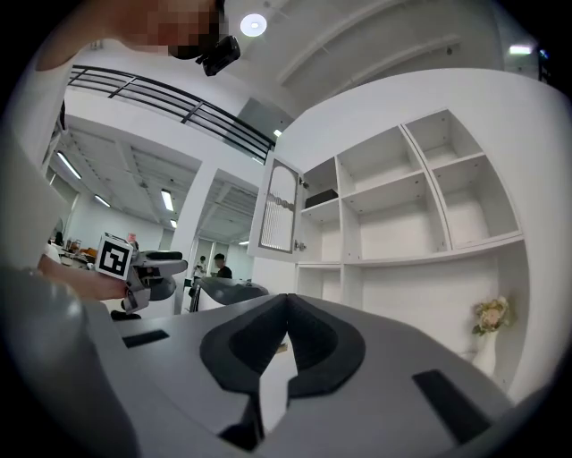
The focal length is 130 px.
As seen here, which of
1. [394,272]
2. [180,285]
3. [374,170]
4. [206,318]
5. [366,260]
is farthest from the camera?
[180,285]

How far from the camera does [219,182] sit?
2.23 metres

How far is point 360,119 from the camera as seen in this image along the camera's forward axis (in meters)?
0.95

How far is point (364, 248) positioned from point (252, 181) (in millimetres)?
1742

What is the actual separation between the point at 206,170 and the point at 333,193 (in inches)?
61.64

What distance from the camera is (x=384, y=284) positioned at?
1.854ft

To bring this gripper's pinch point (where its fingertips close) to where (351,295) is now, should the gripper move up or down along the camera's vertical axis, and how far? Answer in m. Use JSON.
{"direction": "down", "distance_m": 0.262}

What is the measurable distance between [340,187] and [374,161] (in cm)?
34.1

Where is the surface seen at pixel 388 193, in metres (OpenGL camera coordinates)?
(0.476, 0.160, -0.539)

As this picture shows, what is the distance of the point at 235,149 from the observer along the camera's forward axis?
5.832ft

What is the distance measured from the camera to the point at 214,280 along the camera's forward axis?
3.058 feet

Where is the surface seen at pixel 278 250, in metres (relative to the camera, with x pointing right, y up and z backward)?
(-0.045, -0.115, -0.689)

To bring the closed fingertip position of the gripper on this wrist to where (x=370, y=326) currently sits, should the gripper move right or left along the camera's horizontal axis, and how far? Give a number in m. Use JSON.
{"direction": "right", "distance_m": 0.053}

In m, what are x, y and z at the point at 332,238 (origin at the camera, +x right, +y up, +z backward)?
(0.306, -0.073, -0.894)

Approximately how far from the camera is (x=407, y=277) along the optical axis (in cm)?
49.3

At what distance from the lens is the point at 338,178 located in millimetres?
688

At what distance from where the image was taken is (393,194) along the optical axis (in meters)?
0.53

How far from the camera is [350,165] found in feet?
2.61

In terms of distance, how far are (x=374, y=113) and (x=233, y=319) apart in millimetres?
1534

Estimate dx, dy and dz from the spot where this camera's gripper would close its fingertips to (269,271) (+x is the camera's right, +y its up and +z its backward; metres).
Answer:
(-0.182, -0.415, -1.290)

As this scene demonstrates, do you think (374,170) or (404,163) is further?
(374,170)

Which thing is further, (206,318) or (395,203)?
(395,203)

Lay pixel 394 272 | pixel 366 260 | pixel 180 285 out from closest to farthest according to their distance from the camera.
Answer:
pixel 366 260
pixel 394 272
pixel 180 285

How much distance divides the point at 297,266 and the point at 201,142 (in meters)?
1.94

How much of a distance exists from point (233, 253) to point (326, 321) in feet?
24.39

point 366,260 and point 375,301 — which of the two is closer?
point 366,260

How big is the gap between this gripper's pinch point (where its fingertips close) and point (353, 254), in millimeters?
620
